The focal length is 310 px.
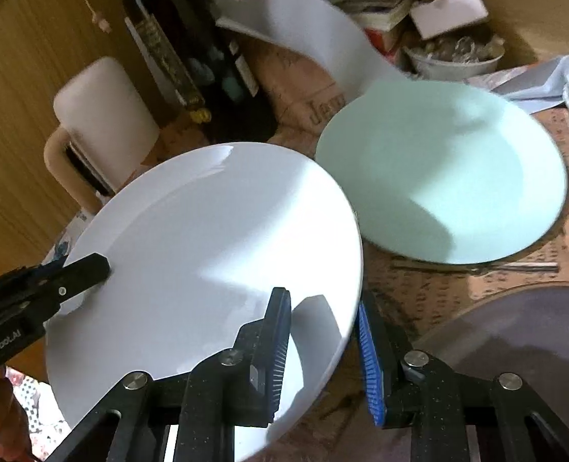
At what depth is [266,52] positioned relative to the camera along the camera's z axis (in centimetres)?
24.7

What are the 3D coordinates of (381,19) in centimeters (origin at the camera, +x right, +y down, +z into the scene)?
(8.0, -18.5, 21.7)

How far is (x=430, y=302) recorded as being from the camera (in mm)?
152

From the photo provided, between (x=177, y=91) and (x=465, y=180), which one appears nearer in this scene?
(x=465, y=180)

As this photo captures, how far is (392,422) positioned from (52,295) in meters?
0.181

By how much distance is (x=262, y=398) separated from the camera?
0.070 m

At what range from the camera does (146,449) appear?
0.055m

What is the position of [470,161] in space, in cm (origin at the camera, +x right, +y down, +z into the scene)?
(13.3, -5.0, 19.2)

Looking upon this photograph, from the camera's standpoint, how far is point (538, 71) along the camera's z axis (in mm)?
185

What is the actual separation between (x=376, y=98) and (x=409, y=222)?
132 millimetres

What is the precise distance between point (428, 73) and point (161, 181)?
0.806ft

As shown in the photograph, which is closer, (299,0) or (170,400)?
(170,400)

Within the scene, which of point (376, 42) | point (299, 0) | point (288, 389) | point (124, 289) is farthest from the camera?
point (376, 42)

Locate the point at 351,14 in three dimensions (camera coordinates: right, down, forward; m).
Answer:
(0.054, -0.191, 0.223)

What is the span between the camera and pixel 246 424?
0.068 metres

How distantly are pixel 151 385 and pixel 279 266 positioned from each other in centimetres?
9.0

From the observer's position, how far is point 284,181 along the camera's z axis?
0.546 ft

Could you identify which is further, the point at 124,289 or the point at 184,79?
the point at 184,79

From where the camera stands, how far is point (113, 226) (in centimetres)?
20.3

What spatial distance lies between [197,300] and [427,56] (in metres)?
0.269

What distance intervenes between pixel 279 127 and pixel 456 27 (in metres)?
0.197

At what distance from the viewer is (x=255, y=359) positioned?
0.268 feet

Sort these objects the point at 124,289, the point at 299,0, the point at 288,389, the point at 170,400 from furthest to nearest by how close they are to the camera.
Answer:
the point at 299,0
the point at 124,289
the point at 288,389
the point at 170,400
